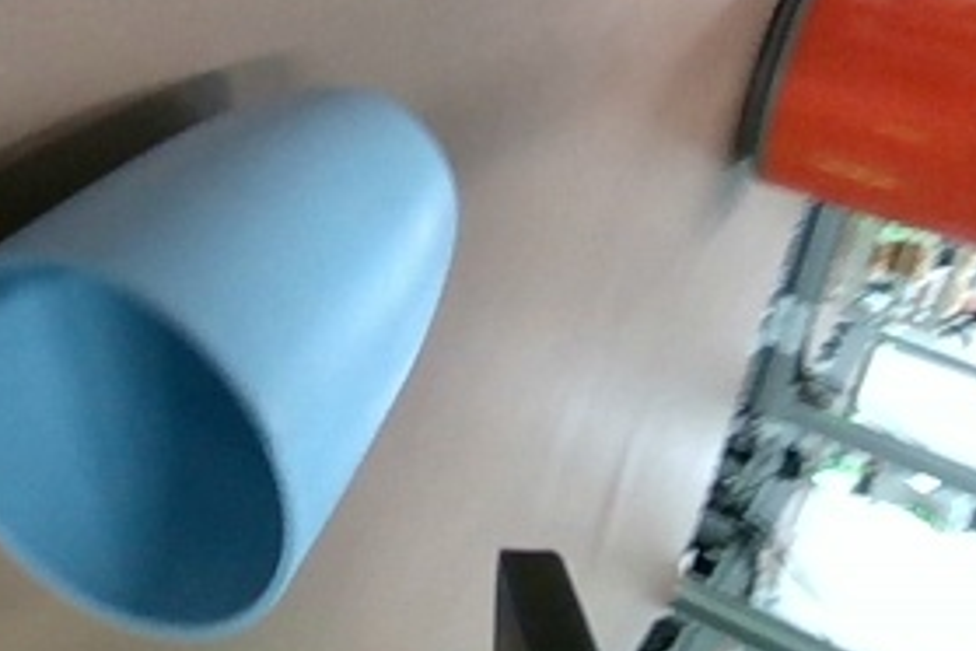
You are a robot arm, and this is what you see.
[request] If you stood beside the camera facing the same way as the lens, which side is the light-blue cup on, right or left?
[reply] left
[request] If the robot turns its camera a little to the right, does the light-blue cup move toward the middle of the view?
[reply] no
